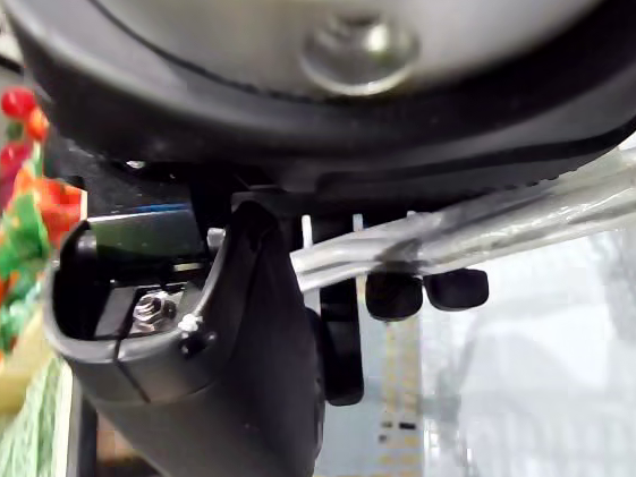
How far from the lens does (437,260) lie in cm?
9.5

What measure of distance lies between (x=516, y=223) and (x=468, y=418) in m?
0.281

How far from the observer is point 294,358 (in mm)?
72

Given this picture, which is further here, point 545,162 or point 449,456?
point 449,456

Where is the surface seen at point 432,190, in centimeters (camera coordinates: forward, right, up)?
(7.3, 2.5, 1.0)

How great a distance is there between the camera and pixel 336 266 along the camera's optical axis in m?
0.103

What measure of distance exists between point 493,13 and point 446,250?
60 mm

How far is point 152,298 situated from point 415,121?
52mm

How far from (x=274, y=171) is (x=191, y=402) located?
4.1 cm

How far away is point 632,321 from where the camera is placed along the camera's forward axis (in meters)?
0.245

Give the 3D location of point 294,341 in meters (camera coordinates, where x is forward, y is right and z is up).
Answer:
(0.073, -0.005, -0.022)

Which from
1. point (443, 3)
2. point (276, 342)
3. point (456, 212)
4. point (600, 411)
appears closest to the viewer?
point (443, 3)

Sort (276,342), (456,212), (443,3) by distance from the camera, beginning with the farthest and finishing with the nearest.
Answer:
(456,212) > (276,342) > (443,3)

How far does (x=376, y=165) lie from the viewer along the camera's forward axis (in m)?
0.058

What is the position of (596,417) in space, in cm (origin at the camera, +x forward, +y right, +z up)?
(24.1, 20.6, -13.2)

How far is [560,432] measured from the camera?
25.3cm

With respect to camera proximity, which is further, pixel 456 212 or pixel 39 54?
pixel 456 212

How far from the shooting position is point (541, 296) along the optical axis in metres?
0.294

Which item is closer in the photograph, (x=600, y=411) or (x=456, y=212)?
(x=456, y=212)

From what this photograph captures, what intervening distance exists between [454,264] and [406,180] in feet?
0.132

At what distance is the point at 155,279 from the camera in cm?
6.3

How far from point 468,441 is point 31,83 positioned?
1.176 ft

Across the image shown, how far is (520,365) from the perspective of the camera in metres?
0.287
